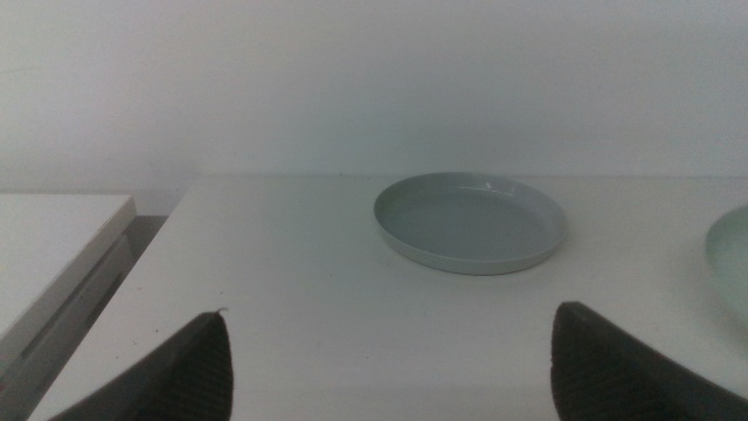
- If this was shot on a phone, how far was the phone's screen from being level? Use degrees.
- around 63 deg
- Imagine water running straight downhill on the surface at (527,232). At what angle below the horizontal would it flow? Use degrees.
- around 1 deg
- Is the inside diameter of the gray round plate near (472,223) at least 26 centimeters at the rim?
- no
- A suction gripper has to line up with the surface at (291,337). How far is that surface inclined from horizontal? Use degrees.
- around 0 deg
